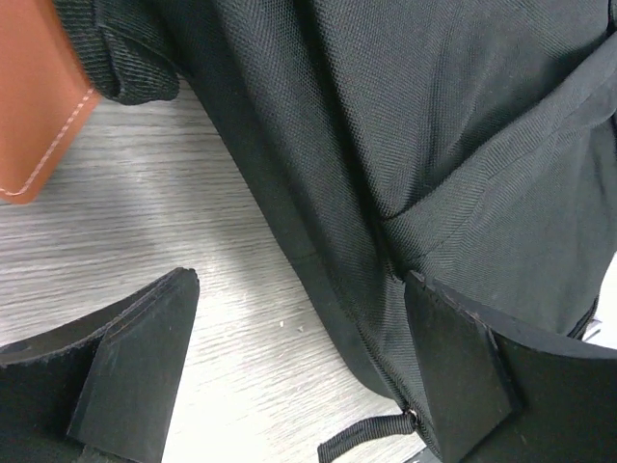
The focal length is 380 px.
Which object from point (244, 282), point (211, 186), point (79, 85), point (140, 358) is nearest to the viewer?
point (140, 358)

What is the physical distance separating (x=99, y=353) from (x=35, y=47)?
0.307 feet

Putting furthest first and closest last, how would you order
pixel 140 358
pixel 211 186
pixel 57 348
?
pixel 211 186 > pixel 140 358 > pixel 57 348

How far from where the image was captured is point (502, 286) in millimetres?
240

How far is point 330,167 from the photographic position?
125mm

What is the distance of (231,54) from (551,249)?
26.0 centimetres

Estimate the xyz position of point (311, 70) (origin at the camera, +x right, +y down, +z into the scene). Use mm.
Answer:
(1, -49, 113)

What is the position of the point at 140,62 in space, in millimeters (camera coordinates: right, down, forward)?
(-54, -54, 119)

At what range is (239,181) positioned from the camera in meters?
0.179

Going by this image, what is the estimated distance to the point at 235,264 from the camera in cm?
18.8

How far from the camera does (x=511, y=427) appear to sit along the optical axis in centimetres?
7.5

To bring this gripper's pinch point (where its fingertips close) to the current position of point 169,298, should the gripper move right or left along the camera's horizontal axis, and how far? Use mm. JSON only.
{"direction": "left", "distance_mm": 41}

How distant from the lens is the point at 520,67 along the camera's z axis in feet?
0.581

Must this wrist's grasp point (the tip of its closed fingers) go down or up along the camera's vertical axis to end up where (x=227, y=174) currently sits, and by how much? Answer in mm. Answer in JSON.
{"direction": "up", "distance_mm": 46}

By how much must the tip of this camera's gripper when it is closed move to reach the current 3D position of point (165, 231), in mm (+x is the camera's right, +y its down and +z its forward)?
(-59, -19, 14)

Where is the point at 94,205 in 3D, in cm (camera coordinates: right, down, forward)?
(-8.3, -1.1, 14.5)

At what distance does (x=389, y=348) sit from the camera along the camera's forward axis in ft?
0.545

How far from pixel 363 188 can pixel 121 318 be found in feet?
0.274

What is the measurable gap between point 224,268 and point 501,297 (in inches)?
6.98

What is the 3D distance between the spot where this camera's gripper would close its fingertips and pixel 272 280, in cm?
5.7

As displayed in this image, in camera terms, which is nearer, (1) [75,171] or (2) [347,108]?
(2) [347,108]

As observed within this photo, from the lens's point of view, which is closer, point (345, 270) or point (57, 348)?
point (57, 348)

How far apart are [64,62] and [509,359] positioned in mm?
146

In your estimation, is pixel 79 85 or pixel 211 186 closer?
pixel 79 85

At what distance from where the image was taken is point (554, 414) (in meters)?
0.062

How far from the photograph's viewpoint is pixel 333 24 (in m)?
0.107

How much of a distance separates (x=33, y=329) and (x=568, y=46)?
280 mm
